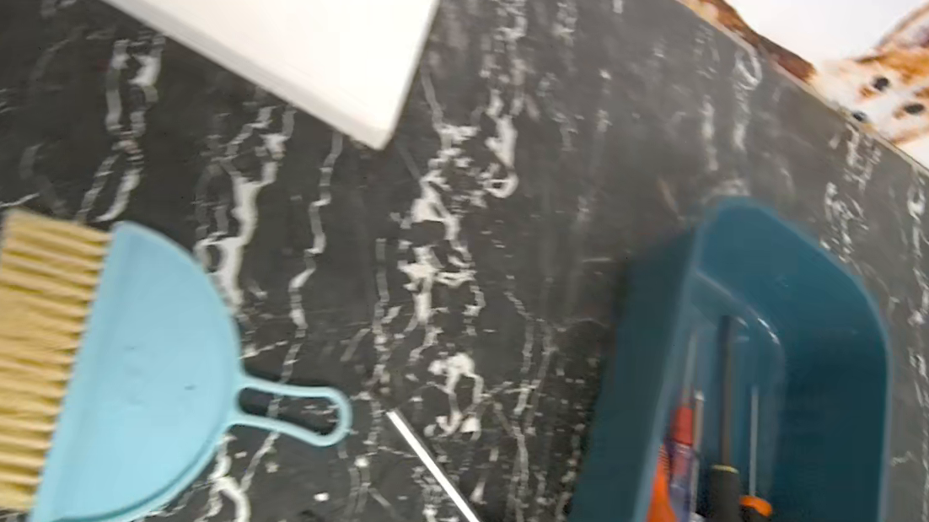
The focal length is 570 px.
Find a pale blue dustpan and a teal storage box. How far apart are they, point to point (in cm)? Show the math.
Pale blue dustpan: pixel (159, 379), depth ≈ 24.3 cm
Teal storage box: pixel (743, 267), depth ≈ 36.1 cm
Offset across the image ≈ 32.7 cm
Depth offset = 36.1 − 24.3 = 11.8 cm
Total distance = √(offset across the image² + depth offset²) = √(32.7² + 11.8²) = 34.8 cm
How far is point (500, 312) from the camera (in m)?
0.321
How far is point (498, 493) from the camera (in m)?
0.299
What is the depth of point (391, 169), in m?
0.311
